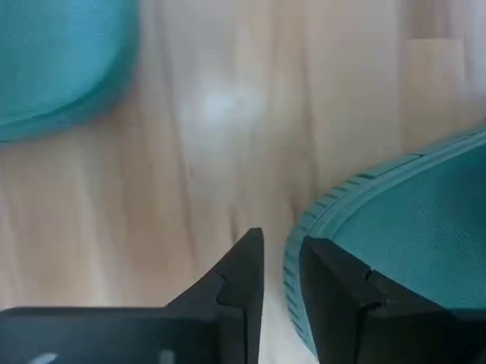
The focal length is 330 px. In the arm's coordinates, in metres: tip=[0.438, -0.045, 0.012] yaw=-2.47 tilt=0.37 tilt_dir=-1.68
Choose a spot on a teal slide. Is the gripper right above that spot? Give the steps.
Teal slide: at (452, 211)
Where the gripper would land: (259, 223)
Gap right in the image: about 0.081 m
Gap up in the image: about 0.004 m
Image right, in the arm's axes = (cos(yaw), sin(yaw)) = (cos(-2.47), sin(-2.47)) = (-0.783, -0.622)
Image up, in the arm's axes = (-sin(yaw), cos(yaw)) = (0.622, -0.783)
Move = gap right * image right + gap up * image up = 0.081 * (-0.783, -0.622) + 0.004 * (0.622, -0.783) = (-0.061, -0.054) m
Target = tip + move = (0.438, -0.045) + (-0.061, -0.054) = (0.377, -0.099) m
Length of the move = sqrt((-0.061)^2 + (-0.054)^2) = 0.081 m
Lined up (within 0.02 m)? 0.081 >= 0.02, so no
